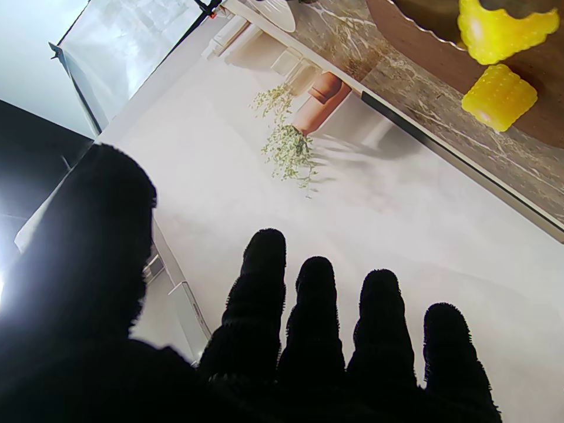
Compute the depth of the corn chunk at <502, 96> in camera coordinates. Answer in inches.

9.8 in

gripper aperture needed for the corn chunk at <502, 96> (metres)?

0.043 m

